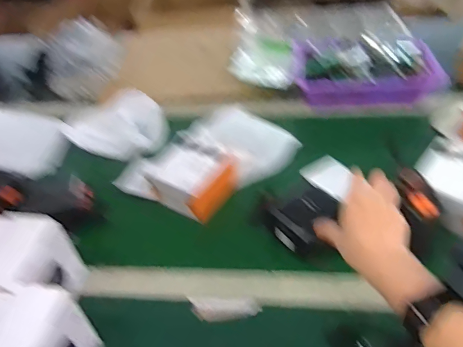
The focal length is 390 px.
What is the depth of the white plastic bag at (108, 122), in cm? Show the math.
Edges: (75, 145), (157, 104)
Actual span ≈ 17.3 cm
Span in pixels = √((157 − 75)² + (145 − 104)²) = 92 px
Depth = focal length × actual span / span in pixels = 390 × 17.3 / 92 = 73.3 cm
